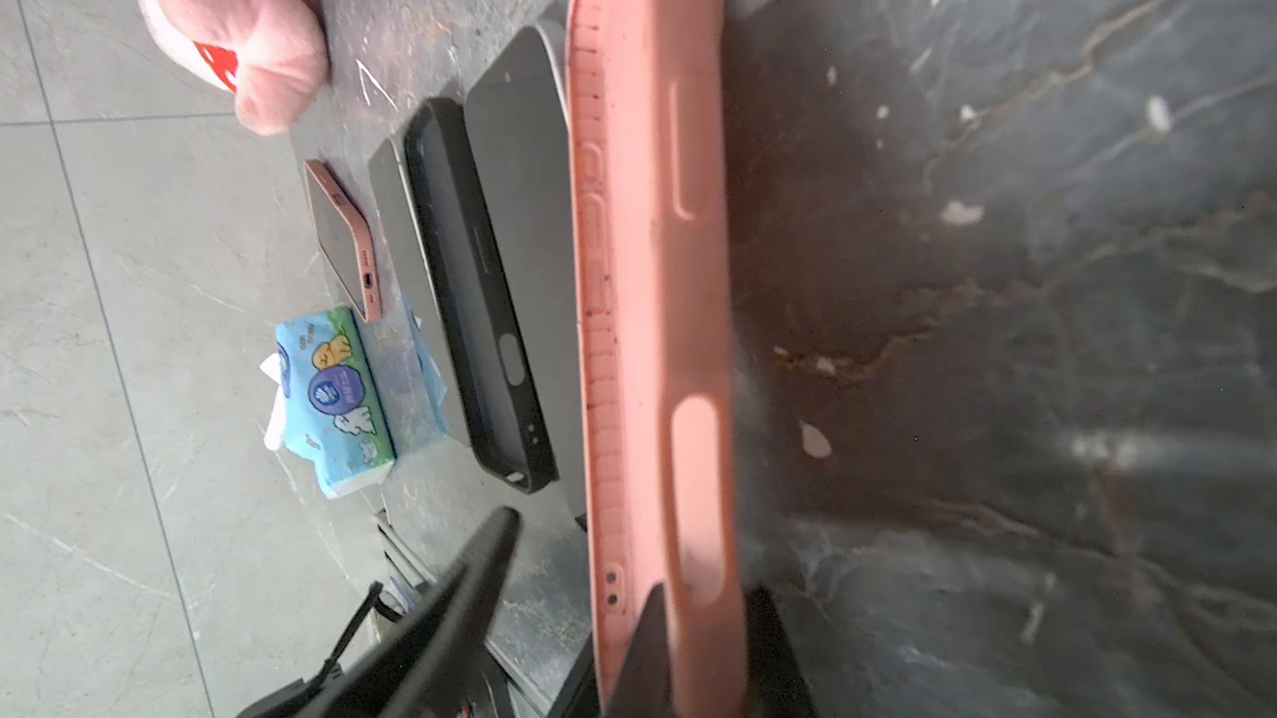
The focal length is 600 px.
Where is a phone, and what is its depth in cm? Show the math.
Pixel: (343, 233)
Edges: (327, 166), (363, 320)
Apparent size = √((363 − 327)² + (320 − 166)²) = 158 px
True size ≈ 11.6 cm
Depth = focal length × true size ÷ apparent size = 600 × 11.6 ÷ 158 = 44.1 cm
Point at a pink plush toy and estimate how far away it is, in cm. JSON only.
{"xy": [230, 20], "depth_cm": 33.5}
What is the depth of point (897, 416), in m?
0.105
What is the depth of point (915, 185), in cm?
9.3
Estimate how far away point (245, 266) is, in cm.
62.9
